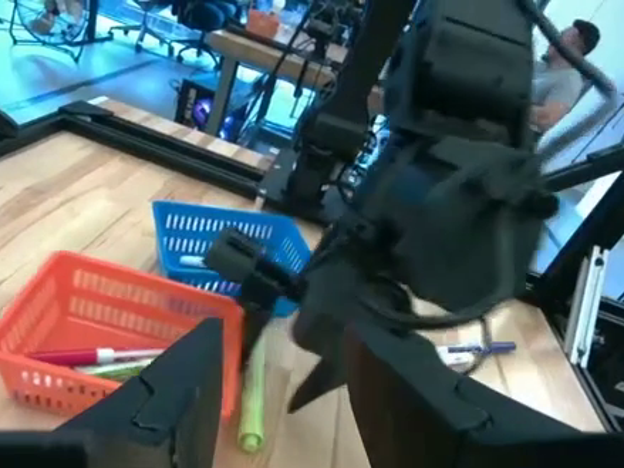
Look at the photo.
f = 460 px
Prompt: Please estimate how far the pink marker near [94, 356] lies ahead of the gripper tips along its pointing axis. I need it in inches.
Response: Approximately 7.2 in.

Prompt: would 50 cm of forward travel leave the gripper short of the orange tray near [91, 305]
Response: No.

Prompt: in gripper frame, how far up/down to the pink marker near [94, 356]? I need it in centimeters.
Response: The up/down move of the end effector in its own frame that lines it up with the pink marker near [94, 356] is 11.7 cm down.

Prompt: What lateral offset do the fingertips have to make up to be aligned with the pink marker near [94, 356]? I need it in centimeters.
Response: From here, 11.6 cm to the left.

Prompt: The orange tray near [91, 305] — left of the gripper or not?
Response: Yes.

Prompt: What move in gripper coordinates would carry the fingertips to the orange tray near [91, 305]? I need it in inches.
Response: It's 5.3 in to the left, 4.1 in down and 9.4 in forward in the gripper's frame.

